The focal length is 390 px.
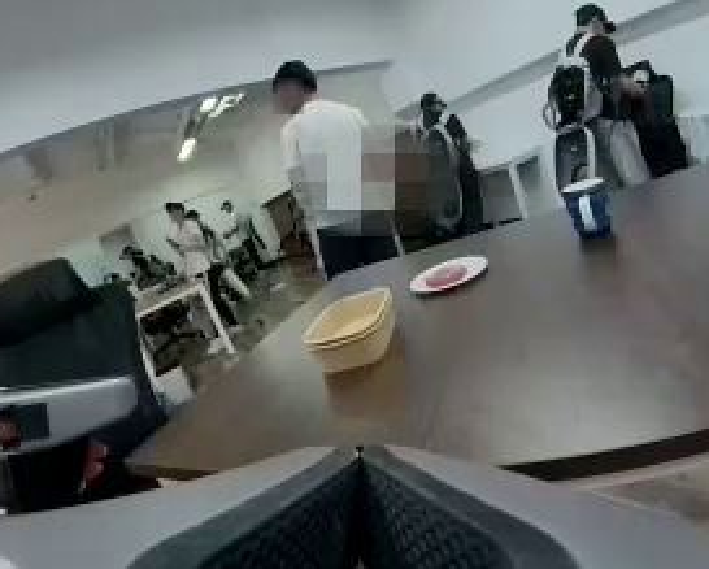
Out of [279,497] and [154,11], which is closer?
[279,497]

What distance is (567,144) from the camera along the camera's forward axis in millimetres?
2152

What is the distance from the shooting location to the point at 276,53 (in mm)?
3076

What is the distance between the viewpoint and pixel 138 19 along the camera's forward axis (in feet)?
7.88

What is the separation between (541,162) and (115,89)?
11.917 feet

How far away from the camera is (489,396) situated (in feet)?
1.26

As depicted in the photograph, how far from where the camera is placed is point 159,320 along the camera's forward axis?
12.833ft

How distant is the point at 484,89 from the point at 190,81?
2.68 meters

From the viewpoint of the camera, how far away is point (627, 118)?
6.551ft

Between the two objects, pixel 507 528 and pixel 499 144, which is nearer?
pixel 507 528

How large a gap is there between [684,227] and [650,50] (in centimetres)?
288.1

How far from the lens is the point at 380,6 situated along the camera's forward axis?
3755 mm

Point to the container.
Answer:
(351,331)

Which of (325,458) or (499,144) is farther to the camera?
(499,144)

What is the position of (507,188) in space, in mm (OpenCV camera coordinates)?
(1497, -920, 3592)

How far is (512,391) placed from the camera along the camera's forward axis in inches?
14.65

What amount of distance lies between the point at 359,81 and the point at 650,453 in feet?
15.74

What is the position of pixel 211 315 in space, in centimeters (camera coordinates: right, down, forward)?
(-132.3, 30.3, 354.8)
